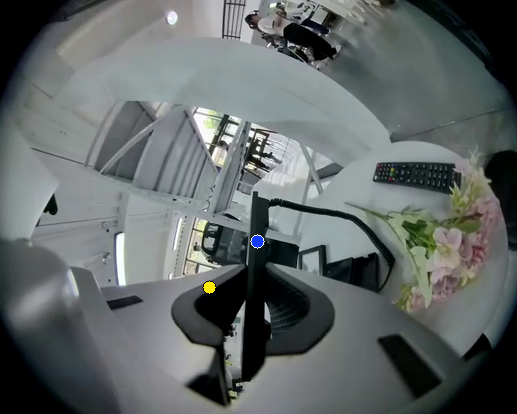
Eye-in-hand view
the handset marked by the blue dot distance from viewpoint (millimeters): 108
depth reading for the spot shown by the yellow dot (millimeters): 61
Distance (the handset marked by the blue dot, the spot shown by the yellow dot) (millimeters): 57
